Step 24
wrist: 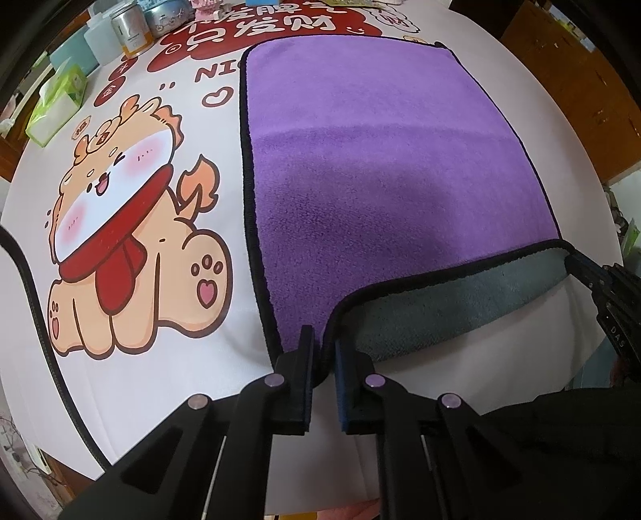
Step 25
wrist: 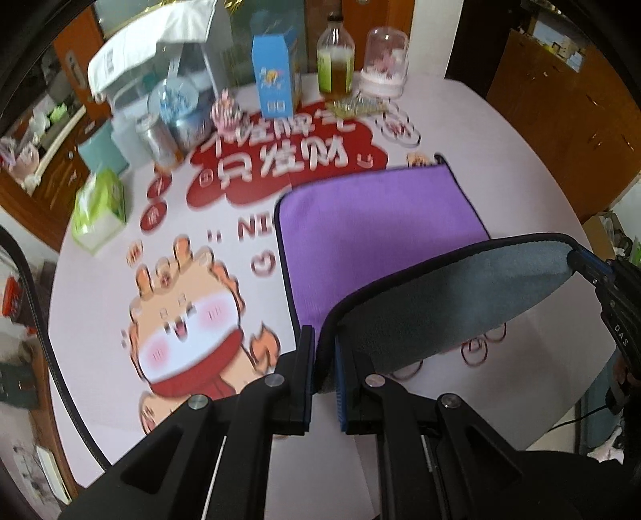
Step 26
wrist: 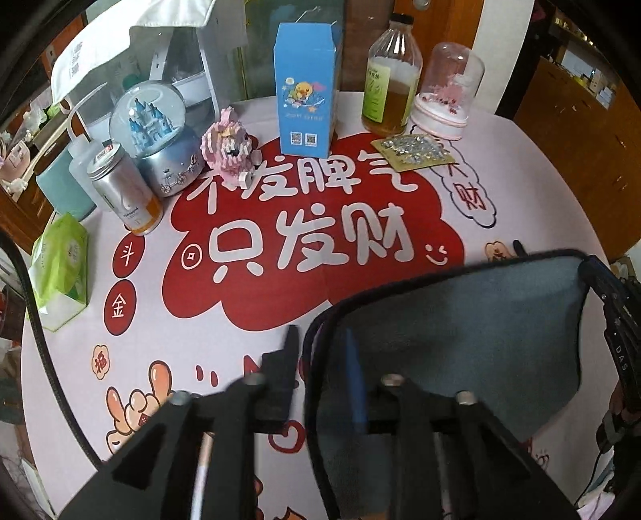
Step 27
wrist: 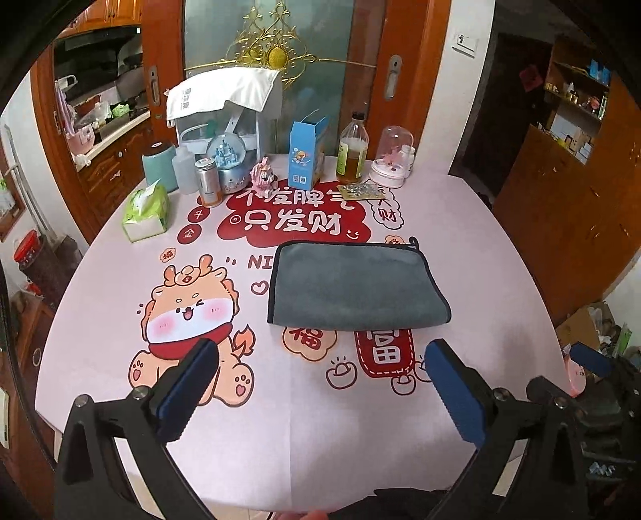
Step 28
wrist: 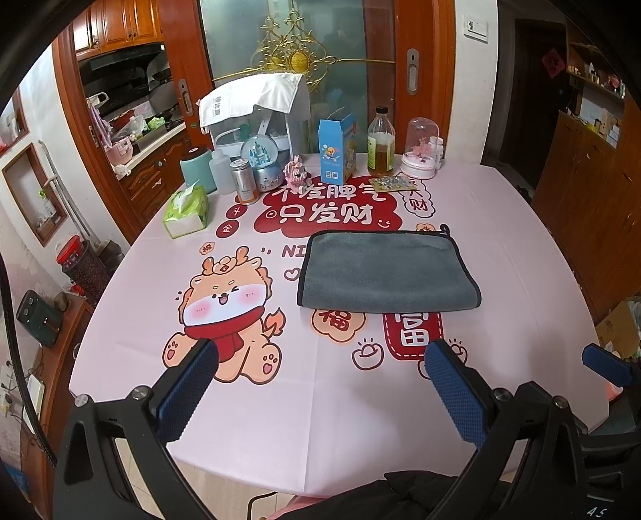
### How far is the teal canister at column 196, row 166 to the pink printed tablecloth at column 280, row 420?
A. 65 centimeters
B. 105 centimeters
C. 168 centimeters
A.

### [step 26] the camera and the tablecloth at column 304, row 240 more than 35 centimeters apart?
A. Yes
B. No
B.

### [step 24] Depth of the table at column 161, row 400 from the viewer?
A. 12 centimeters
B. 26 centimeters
A.

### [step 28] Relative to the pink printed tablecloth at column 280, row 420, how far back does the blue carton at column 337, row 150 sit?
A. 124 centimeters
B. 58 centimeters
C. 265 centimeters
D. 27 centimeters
D.

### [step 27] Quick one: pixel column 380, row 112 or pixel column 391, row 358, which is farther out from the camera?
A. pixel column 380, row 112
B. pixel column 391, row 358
A.

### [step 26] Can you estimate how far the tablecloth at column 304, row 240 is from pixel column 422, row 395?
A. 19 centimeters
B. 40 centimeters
A.

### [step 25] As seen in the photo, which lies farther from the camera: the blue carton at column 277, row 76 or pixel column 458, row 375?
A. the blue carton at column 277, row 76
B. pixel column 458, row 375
A.

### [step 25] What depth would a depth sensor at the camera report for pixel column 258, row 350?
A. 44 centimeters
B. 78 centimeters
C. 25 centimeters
C.

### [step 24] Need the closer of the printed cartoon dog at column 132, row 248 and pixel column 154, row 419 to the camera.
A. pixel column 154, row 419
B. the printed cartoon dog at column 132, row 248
A.

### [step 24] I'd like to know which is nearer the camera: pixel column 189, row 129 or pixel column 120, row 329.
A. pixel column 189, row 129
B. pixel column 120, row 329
B.

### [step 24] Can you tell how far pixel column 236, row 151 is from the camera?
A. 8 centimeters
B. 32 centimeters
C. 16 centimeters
C.

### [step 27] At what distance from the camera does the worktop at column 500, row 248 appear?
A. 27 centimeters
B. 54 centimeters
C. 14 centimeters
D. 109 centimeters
B.

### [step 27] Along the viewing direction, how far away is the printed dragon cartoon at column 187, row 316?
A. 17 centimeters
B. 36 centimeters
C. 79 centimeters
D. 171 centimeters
B.

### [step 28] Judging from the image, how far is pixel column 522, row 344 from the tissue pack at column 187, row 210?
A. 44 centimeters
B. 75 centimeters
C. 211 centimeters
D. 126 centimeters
B.

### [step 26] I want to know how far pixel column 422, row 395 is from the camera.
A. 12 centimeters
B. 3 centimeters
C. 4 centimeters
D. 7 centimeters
D.

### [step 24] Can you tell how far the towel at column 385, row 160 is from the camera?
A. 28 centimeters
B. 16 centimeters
B.

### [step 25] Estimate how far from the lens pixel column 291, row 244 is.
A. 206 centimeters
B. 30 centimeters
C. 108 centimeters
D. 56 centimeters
B.

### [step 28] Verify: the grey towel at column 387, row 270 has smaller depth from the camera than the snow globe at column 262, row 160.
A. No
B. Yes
B.

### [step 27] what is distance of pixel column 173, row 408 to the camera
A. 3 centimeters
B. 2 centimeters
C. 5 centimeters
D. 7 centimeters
D.

